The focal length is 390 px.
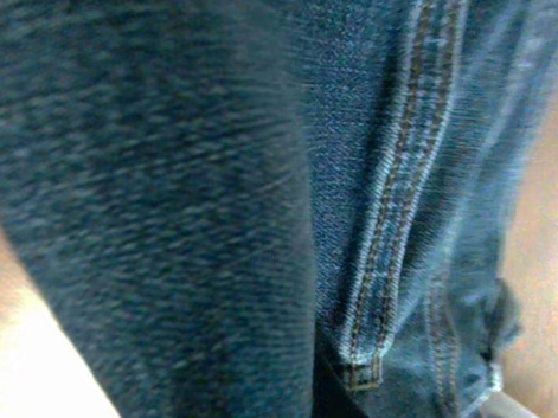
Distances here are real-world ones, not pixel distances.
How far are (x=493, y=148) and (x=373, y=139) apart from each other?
106 millimetres

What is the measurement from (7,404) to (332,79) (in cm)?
19.8

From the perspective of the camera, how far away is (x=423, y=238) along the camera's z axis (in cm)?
24.6

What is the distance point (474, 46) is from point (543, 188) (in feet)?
0.561

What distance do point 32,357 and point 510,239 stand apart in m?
0.339

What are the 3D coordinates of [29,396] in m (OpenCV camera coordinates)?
(-0.109, 0.081, 0.159)

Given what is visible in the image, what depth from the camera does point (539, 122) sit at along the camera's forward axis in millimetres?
268

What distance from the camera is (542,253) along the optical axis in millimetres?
373

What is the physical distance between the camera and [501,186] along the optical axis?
0.280 meters

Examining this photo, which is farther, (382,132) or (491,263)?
(491,263)

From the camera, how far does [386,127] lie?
193mm

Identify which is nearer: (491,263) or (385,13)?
(385,13)

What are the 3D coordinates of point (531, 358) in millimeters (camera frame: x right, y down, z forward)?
(326, 193, 515)

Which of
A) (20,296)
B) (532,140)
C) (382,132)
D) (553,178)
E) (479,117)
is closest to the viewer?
(20,296)

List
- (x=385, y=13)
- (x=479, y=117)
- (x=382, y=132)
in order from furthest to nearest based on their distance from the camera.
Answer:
(x=479, y=117)
(x=382, y=132)
(x=385, y=13)

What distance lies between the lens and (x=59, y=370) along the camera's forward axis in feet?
0.528

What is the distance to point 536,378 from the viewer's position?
22.68 inches

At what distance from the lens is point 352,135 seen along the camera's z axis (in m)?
0.190

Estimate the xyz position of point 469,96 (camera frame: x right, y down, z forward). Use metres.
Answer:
(0.105, -0.062, 0.218)

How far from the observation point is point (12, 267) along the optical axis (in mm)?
132

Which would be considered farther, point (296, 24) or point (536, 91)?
point (536, 91)

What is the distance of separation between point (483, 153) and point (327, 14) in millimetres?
149

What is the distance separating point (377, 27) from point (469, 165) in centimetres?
11.6
